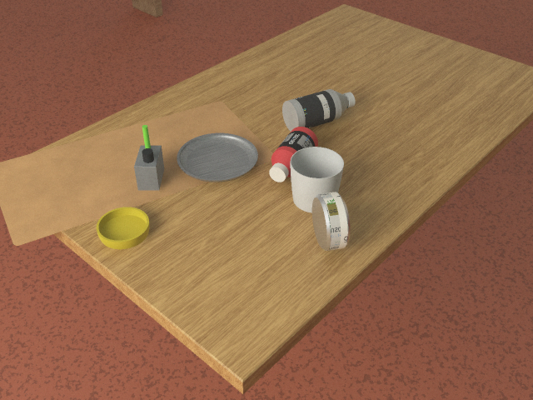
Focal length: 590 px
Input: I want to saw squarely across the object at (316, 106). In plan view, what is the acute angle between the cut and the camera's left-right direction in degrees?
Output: 62
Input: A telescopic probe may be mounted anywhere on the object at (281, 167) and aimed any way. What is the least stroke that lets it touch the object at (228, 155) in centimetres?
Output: 3.0
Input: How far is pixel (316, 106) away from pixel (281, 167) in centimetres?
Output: 18.9
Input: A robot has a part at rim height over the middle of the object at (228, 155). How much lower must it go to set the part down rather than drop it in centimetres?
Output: 1.0
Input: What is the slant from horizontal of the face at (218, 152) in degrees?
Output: 0
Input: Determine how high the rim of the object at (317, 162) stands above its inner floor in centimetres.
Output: 7.4
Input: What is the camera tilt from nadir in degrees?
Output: 50
